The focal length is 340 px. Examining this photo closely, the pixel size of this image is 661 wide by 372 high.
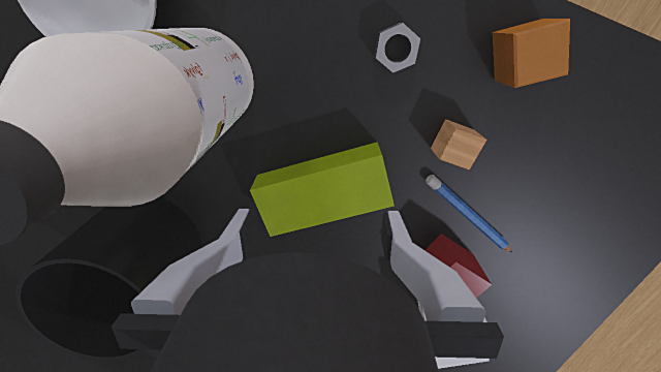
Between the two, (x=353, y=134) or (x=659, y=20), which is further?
(x=659, y=20)

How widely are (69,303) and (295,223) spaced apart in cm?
17.7

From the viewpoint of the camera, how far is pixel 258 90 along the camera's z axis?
242mm

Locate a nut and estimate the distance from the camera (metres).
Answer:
(409,52), 0.220 metres

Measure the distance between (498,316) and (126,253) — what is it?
0.328 meters

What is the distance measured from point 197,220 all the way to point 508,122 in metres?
0.257

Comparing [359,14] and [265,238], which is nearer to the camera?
[359,14]

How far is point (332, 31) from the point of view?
0.738 feet

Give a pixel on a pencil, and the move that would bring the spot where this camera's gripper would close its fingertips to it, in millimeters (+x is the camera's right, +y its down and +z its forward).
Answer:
[467, 212], offset (116, 3, 112)

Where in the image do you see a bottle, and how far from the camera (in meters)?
(112, 117), 0.107 meters

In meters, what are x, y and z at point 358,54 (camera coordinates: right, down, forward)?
(0.019, -0.089, 0.231)

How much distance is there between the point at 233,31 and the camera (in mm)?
225

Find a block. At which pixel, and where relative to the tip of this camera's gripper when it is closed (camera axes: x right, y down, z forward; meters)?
(322, 190), offset (0.000, -0.014, 0.082)

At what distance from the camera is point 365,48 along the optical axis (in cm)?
22.9

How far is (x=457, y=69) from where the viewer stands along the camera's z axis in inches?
9.25

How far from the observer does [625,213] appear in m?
0.284

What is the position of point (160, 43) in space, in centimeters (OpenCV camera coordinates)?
(-7.0, -5.9, 14.1)

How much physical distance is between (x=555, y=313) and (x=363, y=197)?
0.793 ft

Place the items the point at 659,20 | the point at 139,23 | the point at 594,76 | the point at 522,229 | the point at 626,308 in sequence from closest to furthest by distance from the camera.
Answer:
the point at 139,23
the point at 594,76
the point at 522,229
the point at 659,20
the point at 626,308

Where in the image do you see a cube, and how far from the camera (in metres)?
(532, 52), 0.201 metres

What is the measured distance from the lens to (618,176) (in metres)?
0.269

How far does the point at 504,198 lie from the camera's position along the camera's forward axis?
0.913 ft
